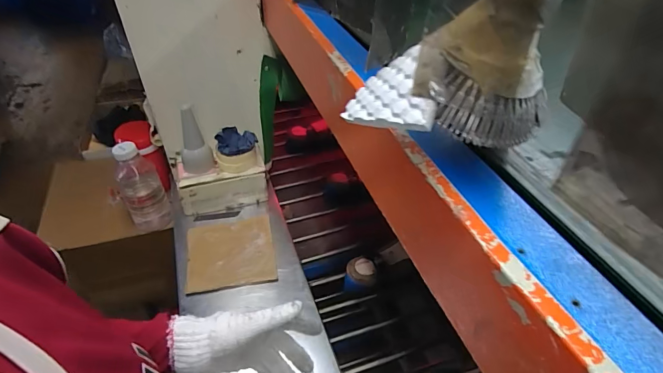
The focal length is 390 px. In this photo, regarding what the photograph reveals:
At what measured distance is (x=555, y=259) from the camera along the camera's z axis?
0.725 ft

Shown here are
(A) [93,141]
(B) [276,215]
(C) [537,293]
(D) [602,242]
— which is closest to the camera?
(C) [537,293]

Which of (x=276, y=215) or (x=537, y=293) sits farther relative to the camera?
(x=276, y=215)

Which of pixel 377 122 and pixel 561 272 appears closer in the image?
pixel 561 272

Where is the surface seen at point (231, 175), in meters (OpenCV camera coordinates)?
(-0.225, -0.025, 0.875)

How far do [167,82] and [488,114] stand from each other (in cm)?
72.0

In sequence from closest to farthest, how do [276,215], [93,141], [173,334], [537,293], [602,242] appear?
[537,293] → [602,242] → [173,334] → [276,215] → [93,141]

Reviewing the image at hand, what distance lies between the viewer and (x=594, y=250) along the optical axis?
0.749ft

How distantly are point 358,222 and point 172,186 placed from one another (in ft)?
1.609

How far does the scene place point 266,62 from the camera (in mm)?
842

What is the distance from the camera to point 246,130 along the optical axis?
88.8 cm

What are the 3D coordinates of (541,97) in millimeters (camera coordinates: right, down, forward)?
(134, -57, 249)

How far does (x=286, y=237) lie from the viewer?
87.2 cm

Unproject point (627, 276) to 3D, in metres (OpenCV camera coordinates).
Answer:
(0.162, 0.049, 0.213)

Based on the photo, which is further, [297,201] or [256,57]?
[297,201]

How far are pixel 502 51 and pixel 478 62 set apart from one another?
13mm

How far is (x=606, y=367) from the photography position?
0.172 meters

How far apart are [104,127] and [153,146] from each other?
1.362ft

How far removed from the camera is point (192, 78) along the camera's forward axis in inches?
31.05

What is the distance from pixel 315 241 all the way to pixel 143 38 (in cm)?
61.1

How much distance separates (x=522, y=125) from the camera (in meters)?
0.236

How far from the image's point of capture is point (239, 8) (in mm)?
741
